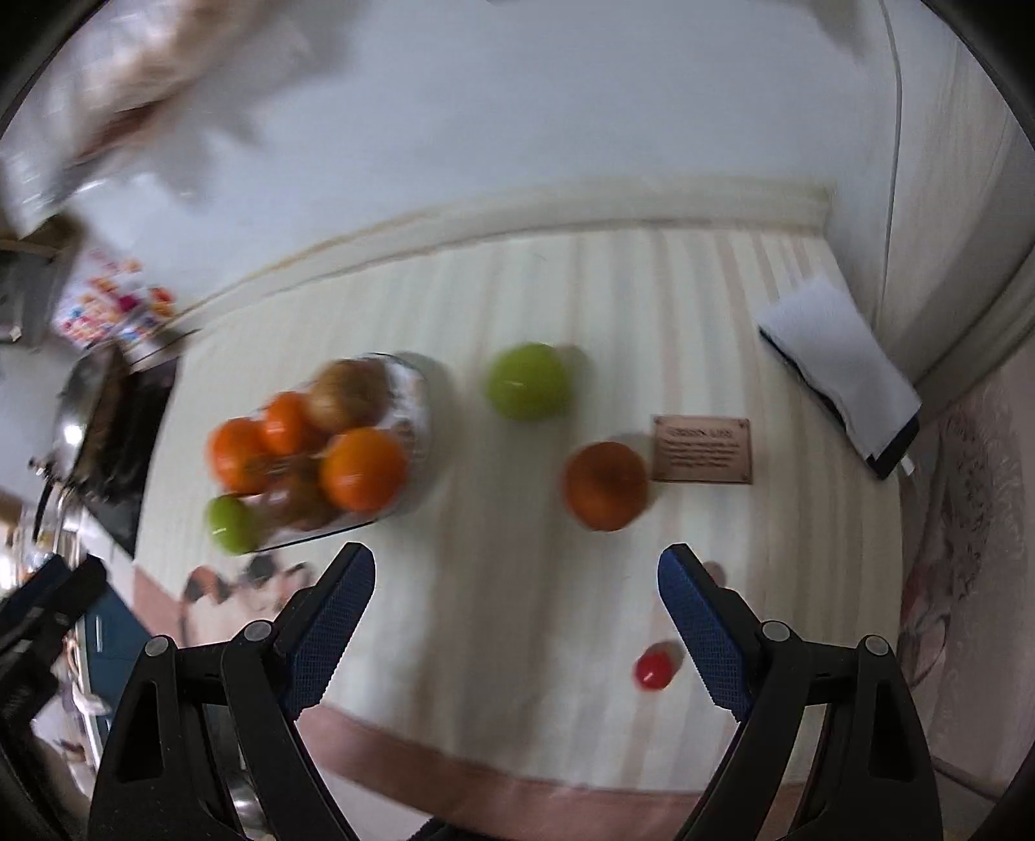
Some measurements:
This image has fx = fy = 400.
Does the green fruit at (530,387) measure less than 8 centimeters from side to side?
a. No
b. Yes
Answer: b. Yes
If you measured straight from the brown plaque at (691,447) to the green fruit at (530,387) with a ruler, what would you get?
a. 3.3 centimeters
b. 6.4 centimeters
c. 12.2 centimeters
d. 23.4 centimeters
Answer: c. 12.2 centimeters
